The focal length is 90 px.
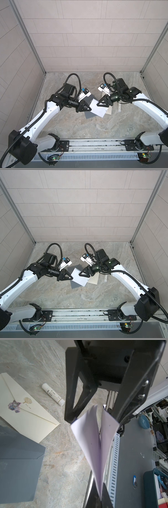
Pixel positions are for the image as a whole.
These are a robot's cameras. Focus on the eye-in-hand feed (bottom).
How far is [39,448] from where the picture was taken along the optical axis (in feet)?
0.991

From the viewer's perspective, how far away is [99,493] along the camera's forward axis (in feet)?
0.207

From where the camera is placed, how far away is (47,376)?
0.436 m

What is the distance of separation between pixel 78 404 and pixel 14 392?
11.53 inches

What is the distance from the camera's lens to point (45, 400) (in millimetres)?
380

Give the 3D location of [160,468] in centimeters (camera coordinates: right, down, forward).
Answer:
(59.0, 32.2, 62.4)

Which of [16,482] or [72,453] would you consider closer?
[16,482]

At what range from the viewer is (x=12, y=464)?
10.18 inches

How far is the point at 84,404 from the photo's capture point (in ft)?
0.482

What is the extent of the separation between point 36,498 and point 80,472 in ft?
0.443

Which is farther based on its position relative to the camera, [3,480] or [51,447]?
[51,447]

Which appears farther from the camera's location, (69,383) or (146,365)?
(69,383)

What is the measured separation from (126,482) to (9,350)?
69.1 centimetres

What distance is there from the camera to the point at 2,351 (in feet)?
1.256

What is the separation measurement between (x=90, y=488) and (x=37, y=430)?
25.5cm

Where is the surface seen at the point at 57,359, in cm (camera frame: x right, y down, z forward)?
(-12.6, -30.1, 51.7)

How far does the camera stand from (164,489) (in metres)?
0.471

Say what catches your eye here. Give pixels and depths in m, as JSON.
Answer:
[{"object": "grey envelope", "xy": [3, 463], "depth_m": 0.252}, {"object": "cream envelope", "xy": [11, 398], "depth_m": 0.325}, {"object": "glue stick", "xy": [53, 394], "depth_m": 0.393}]
